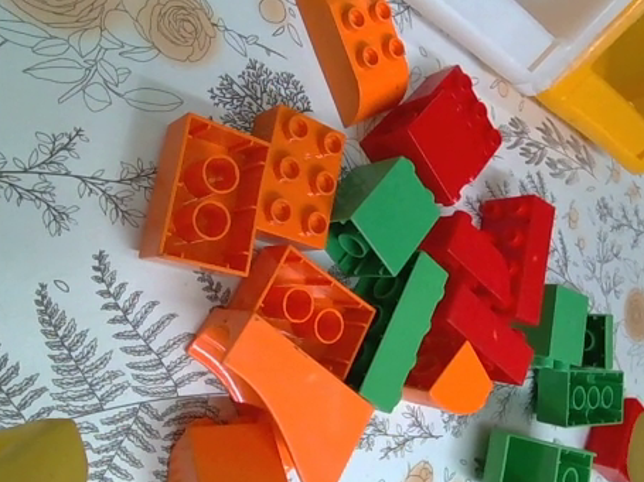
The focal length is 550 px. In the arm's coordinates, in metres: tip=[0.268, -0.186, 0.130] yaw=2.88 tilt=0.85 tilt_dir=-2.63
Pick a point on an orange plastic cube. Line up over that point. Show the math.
Orange plastic cube: at (201, 224)
Where the gripper would land: (134, 370)
Error right in the image ≈ 0.016 m
Error up in the image ≈ 0.049 m
Image right, in the arm's axes = (cos(yaw), sin(yaw)) = (cos(2.88), sin(2.88)) = (-0.966, 0.259)
Image up, in the arm's axes = (-sin(yaw), cos(yaw)) = (-0.259, -0.966)
Move = error right × image right + error up × image up = 0.016 × (-0.966, 0.259) + 0.049 × (-0.259, -0.966) = (-0.028, -0.043) m
New position = tip + move = (0.268, -0.186) + (-0.028, -0.043) = (0.240, -0.229) m
Length of the move = √((-0.028)² + (-0.043)²) = 0.051 m
Lined up before the move (within 0.02 m)? 0.051 ≥ 0.02, so no
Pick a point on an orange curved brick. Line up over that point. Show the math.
Orange curved brick: at (346, 12)
Where the gripper would land: (134, 370)
Error right in the image ≈ 0.072 m
Error up in the image ≈ 0.138 m
Image right, in the arm's axes = (cos(yaw), sin(yaw)) = (cos(2.88), sin(2.88)) = (-0.966, 0.259)
Image up, in the arm's axes = (-sin(yaw), cos(yaw)) = (-0.259, -0.966)
Move = error right × image right + error up × image up = 0.072 × (-0.966, 0.259) + 0.138 × (-0.259, -0.966) = (-0.105, -0.115) m
New position = tip + move = (0.268, -0.186) + (-0.105, -0.115) = (0.163, -0.301) m
Length of the move = √((-0.105)² + (-0.115)²) = 0.156 m
Lined up before the move (within 0.02 m)? 0.156 ≥ 0.02, so no
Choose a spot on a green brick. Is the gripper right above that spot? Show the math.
Green brick: at (384, 215)
Where the gripper would land: (134, 370)
Error right in the image ≈ 0.083 m
Error up in the image ≈ 0.055 m
Image right, in the arm's axes = (cos(yaw), sin(yaw)) = (cos(2.88), sin(2.88)) = (-0.966, 0.259)
Image up, in the arm's axes = (-sin(yaw), cos(yaw)) = (-0.259, -0.966)
Move = error right × image right + error up × image up = 0.083 × (-0.966, 0.259) + 0.055 × (-0.259, -0.966) = (-0.094, -0.032) m
New position = tip + move = (0.268, -0.186) + (-0.094, -0.032) = (0.174, -0.218) m
Length of the move = √((-0.094)² + (-0.032)²) = 0.099 m
Lined up (within 0.02 m)? 0.099 ≥ 0.02, so no
